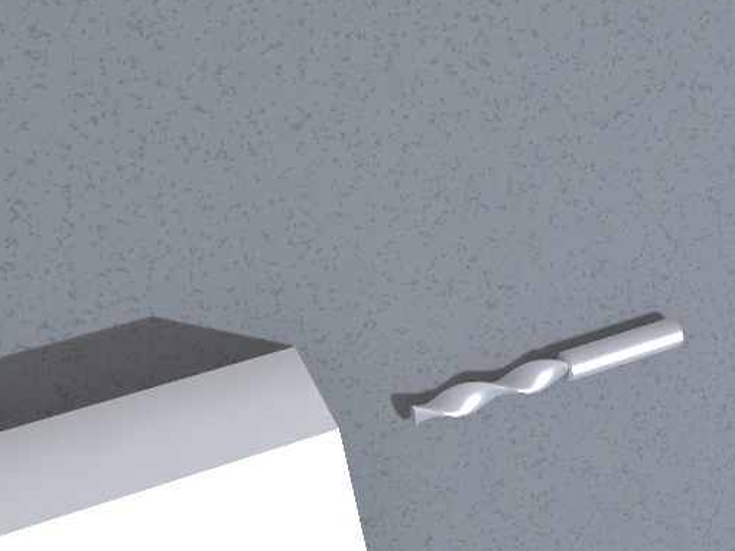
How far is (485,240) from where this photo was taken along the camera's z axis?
0.975 feet

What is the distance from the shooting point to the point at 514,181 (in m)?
0.294

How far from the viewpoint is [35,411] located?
27.3 cm

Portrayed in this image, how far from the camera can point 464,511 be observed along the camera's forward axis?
0.327 meters

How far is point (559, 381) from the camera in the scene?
12.68 inches

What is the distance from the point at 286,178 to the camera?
27.3cm

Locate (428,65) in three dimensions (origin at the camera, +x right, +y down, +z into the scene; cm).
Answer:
(1.9, -6.6, 27.4)

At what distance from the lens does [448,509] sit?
0.325 metres

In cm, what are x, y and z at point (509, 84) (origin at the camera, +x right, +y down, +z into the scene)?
(4.6, -6.3, 28.3)

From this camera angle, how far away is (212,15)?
0.830ft

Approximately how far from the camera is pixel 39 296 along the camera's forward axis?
0.263 meters
